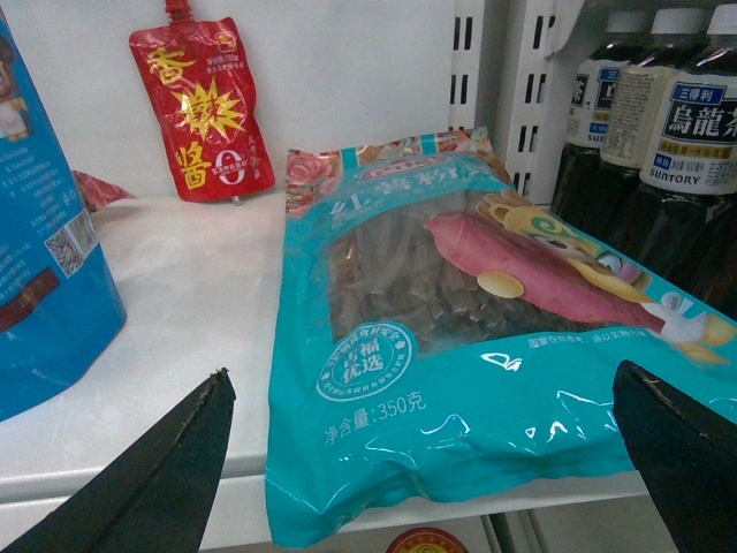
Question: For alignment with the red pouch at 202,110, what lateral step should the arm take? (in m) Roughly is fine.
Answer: 0.16 m to the left

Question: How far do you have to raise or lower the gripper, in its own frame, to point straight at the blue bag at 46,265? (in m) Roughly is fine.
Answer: 0.03 m down

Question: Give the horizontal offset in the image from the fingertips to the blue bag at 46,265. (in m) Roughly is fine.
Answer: 0.16 m to the left

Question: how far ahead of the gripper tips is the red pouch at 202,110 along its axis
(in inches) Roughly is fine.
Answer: Approx. 14 in

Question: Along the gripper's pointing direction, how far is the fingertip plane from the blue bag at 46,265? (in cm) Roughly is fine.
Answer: Approx. 11 cm

